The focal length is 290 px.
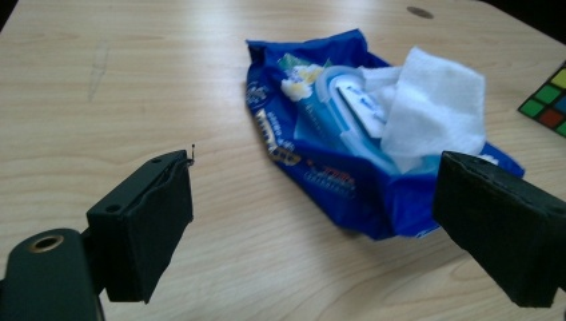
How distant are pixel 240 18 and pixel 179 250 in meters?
0.29

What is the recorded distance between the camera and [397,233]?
0.14 meters

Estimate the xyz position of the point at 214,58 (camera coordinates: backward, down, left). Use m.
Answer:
(-0.275, -0.097, 0.065)

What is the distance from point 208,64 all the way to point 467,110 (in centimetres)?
21.1

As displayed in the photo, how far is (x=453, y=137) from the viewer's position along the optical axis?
0.16 metres

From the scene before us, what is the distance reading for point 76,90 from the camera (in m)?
0.21

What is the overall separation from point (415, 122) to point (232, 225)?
12.1 cm

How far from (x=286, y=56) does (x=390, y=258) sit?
0.17 meters

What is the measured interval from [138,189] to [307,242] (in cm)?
11.2

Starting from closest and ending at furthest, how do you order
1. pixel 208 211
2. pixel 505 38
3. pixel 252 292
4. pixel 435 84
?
pixel 252 292 → pixel 208 211 → pixel 435 84 → pixel 505 38

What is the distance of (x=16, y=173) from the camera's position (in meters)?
0.16

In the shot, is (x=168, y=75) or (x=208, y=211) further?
(x=168, y=75)

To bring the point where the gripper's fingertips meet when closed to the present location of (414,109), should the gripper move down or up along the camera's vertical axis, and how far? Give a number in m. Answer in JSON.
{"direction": "up", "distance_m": 0.032}

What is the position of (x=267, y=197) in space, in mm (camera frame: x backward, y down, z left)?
(-180, 23, 9)

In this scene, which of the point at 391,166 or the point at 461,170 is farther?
the point at 391,166

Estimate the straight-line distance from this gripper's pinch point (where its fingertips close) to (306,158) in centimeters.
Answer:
7.1

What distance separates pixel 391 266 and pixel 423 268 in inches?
0.79

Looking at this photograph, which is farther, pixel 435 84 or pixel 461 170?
pixel 435 84

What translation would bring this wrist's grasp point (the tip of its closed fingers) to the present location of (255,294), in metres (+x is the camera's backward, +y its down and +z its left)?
(-0.029, 0.063, 0.023)

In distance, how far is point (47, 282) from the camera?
5.0cm

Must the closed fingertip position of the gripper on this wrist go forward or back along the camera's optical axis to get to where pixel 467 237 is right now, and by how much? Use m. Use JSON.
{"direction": "back", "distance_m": 0.032}

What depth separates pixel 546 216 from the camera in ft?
0.20

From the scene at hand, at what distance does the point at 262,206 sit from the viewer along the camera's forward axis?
0.17 metres

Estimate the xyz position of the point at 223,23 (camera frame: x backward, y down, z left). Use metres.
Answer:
(-0.329, -0.156, 0.067)

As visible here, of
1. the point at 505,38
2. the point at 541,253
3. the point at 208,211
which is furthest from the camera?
the point at 505,38

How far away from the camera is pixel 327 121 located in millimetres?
191

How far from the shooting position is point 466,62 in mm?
384
